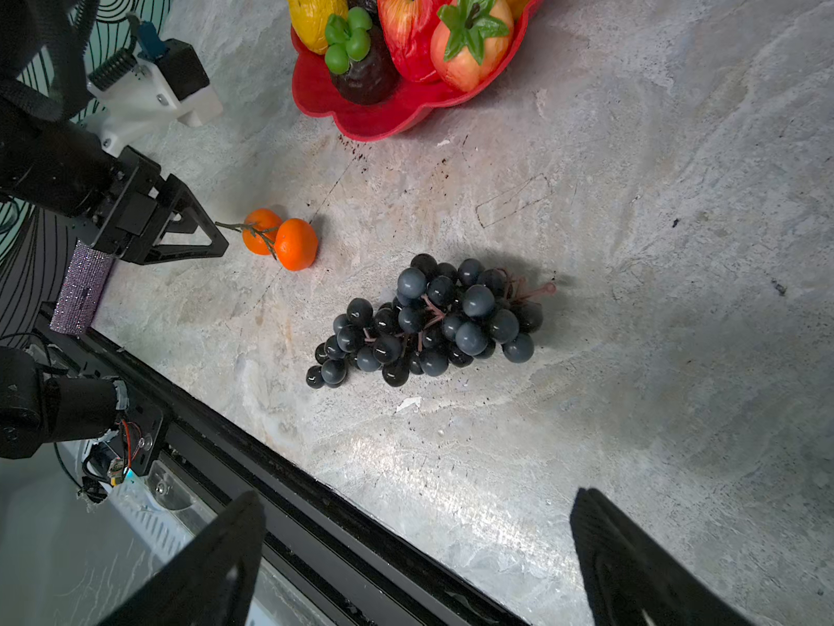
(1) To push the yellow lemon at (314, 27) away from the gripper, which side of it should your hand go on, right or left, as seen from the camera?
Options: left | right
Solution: right
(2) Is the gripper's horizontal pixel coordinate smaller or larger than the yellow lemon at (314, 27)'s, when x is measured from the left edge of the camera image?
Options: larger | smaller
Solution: larger
